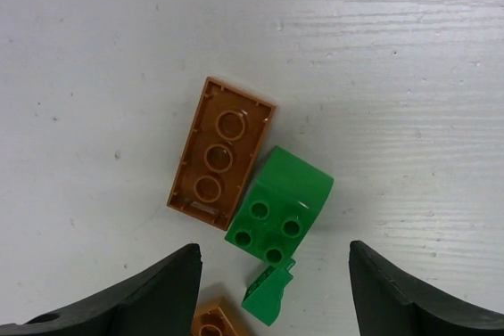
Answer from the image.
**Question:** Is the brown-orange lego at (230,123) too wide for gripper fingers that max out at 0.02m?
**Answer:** Yes.

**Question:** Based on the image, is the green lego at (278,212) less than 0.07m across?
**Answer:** Yes.

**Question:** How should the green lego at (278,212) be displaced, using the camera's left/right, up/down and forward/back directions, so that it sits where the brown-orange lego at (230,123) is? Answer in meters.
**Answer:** Left: 0.021m, up: 0.039m and forward: 0.004m.

